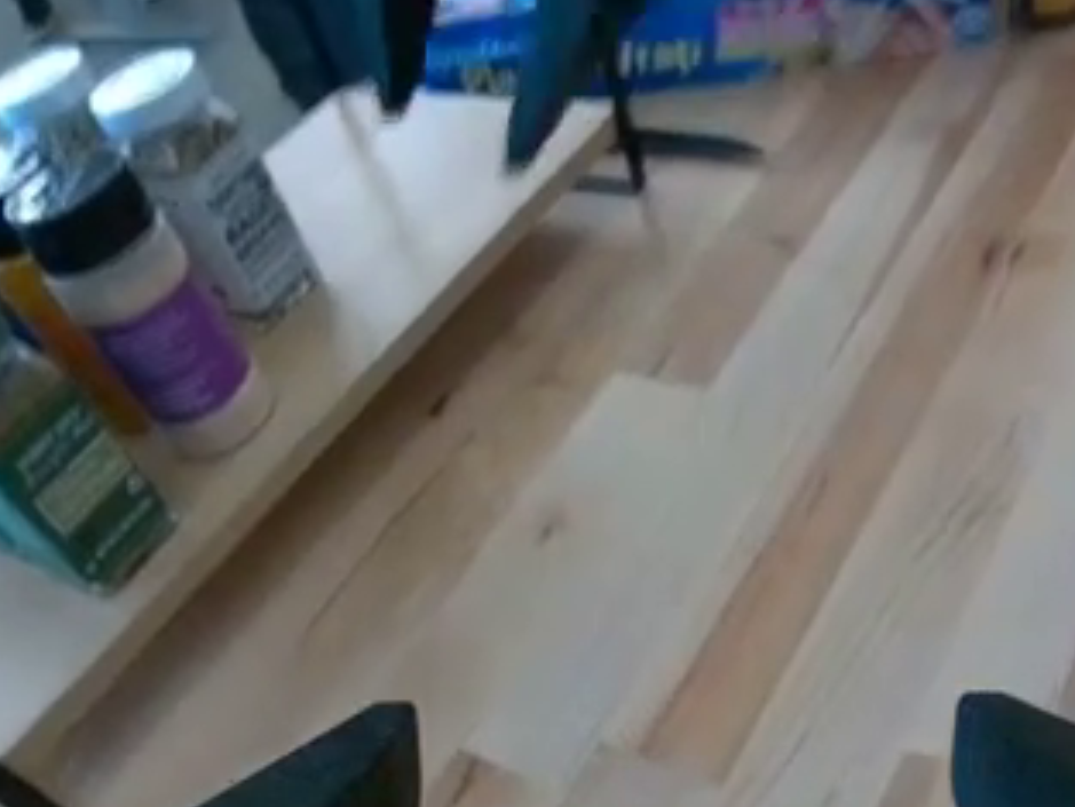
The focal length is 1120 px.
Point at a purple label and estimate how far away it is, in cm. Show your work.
Location: (176, 355)
Edge pixels: (150, 310), (212, 413)
Size in pixels = sqrt((212 - 150)^2 + (413 - 310)^2) = 120 px
True size: about 4.4 cm
Depth = focal length * true size / size in pixels = 1120 * 4.4 / 120 = 41.1 cm
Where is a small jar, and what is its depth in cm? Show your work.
Location: (94, 228)
Edge pixels: (58, 171), (226, 447)
Size in pixels = sqrt((226 - 58)^2 + (447 - 171)^2) = 323 px
True size: about 11.2 cm
Depth = focal length * true size / size in pixels = 1120 * 11.2 / 323 = 38.8 cm
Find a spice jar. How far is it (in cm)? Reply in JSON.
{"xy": [163, 115], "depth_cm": 41.4}
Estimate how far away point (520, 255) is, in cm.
55.3
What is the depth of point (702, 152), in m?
0.568
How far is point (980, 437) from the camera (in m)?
0.394
